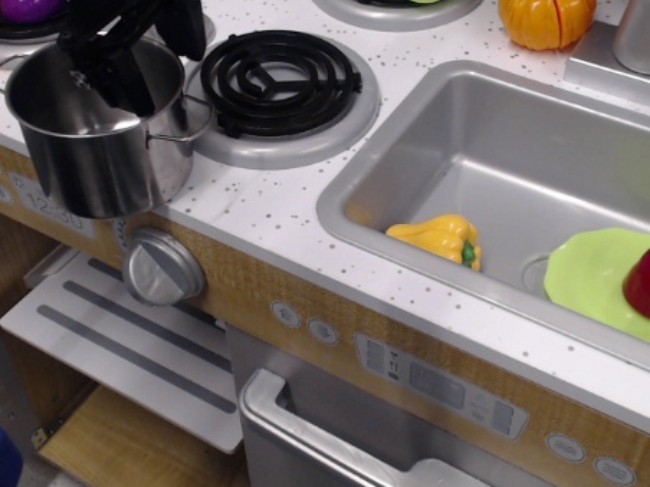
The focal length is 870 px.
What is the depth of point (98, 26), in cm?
43.4
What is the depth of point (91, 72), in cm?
44.2
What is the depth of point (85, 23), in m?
0.435
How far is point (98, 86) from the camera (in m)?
0.471
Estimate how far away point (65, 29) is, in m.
0.434
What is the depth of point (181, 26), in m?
0.499
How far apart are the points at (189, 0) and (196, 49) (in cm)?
3.4
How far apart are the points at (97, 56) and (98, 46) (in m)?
0.006
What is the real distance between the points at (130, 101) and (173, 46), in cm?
6.5
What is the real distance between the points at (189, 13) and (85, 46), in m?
0.069
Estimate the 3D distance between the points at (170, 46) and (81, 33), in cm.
9.2
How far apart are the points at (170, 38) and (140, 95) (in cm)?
6.0
